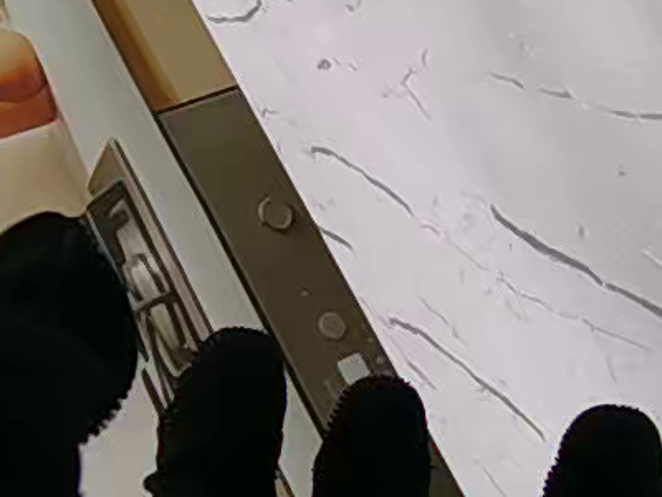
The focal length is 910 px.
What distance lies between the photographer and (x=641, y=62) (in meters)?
0.191

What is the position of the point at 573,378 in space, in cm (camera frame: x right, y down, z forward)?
(7.3, 4.0, 27.1)

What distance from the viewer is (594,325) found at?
0.817 ft

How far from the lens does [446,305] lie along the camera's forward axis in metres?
0.344

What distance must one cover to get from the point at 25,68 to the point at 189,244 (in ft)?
0.657

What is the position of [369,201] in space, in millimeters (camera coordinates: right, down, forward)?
(16, -19, 377)

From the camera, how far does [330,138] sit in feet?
1.300

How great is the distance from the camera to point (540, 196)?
24.9 cm

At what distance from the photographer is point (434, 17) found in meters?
0.266

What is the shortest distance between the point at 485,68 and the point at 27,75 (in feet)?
1.740

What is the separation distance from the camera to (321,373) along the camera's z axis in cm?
59.3

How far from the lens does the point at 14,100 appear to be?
688mm

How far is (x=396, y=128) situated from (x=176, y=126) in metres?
0.386

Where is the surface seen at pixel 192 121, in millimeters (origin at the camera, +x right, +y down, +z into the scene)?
(-103, -93, 683)

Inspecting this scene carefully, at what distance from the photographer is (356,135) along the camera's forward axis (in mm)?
364

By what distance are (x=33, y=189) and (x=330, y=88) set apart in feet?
1.153
